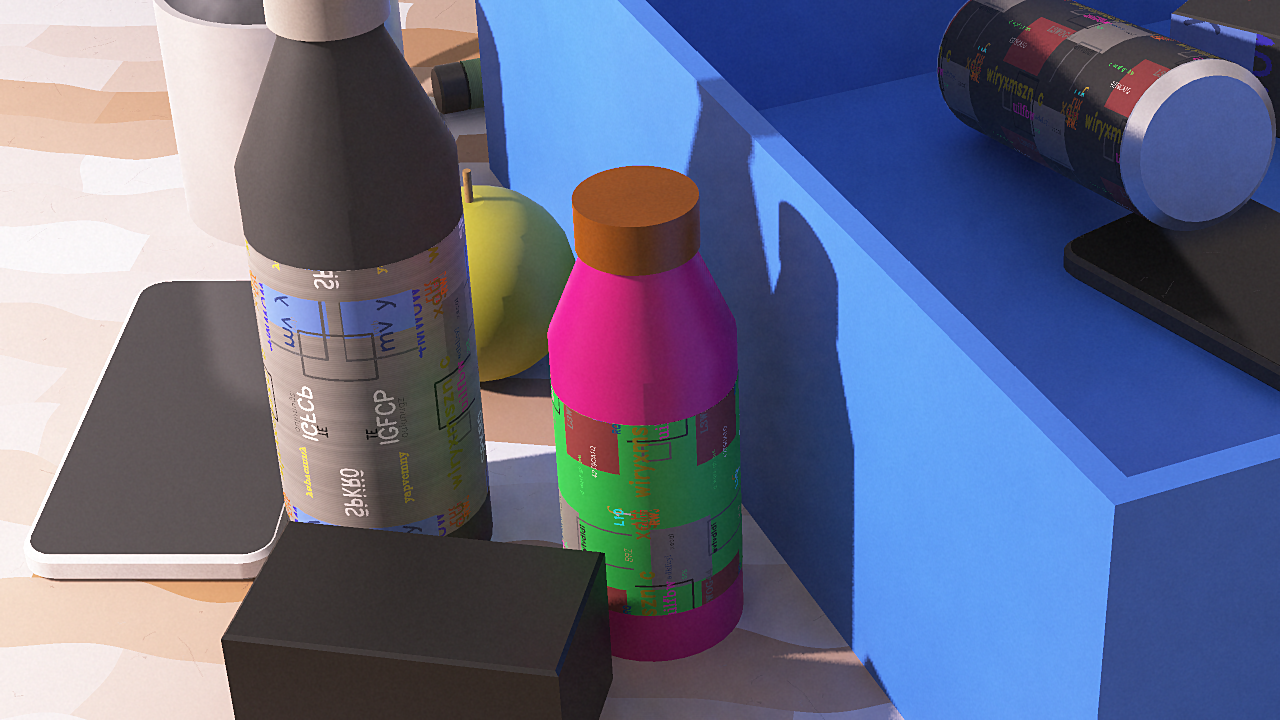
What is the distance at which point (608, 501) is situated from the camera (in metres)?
0.57

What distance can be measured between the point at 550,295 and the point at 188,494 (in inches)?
4.68

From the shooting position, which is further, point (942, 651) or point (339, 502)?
point (339, 502)

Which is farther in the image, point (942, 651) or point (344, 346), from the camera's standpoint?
point (344, 346)

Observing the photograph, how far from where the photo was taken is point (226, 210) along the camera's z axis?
78.4 cm

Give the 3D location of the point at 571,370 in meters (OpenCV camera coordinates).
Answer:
(-0.016, 0.002, 0.560)

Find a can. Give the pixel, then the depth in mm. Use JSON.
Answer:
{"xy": [1111, 106], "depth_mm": 706}

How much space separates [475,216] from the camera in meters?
0.69

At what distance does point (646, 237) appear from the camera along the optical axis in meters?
0.54

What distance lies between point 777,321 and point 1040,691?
0.441 feet

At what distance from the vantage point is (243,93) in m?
0.76

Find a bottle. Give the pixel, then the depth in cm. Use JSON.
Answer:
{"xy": [649, 415], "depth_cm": 55.9}

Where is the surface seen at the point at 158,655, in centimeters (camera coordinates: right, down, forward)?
(-12.5, 7.7, 61.0)

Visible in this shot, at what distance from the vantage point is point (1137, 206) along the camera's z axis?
0.71m

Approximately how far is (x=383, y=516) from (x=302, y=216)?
0.09 meters

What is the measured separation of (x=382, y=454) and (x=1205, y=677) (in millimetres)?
221

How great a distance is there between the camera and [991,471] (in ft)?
1.63

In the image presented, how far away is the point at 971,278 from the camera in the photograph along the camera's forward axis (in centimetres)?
74.6
